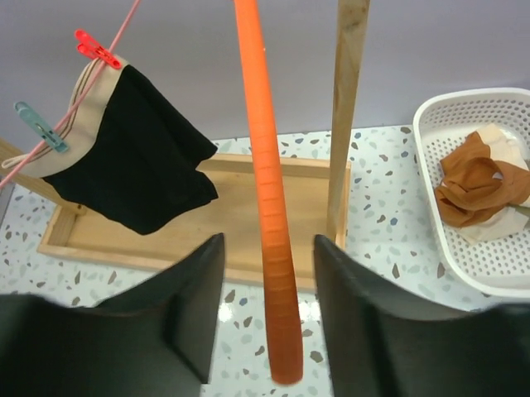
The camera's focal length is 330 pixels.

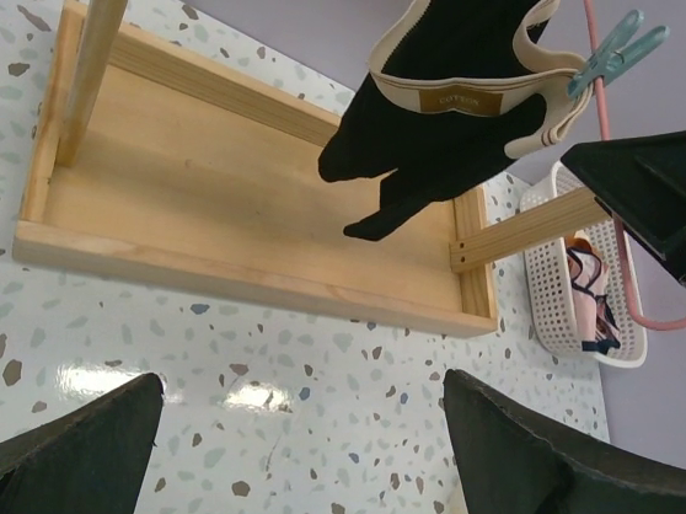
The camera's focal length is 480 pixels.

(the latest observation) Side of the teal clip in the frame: right.
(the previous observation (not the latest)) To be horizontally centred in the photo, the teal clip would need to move right.
